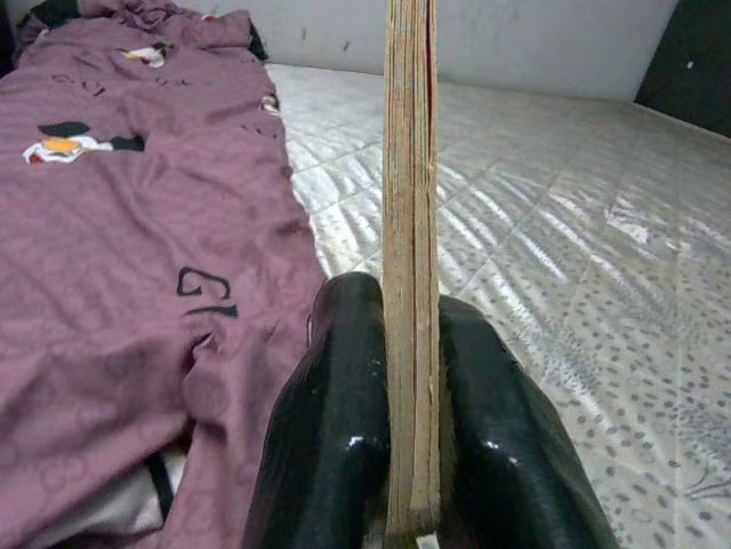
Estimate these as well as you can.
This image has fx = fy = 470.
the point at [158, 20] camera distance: 105.8 cm
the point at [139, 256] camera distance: 37.6 cm
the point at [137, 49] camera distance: 91.4 cm
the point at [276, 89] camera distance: 100.4 cm
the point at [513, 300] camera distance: 44.2 cm
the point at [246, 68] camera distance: 97.7 cm
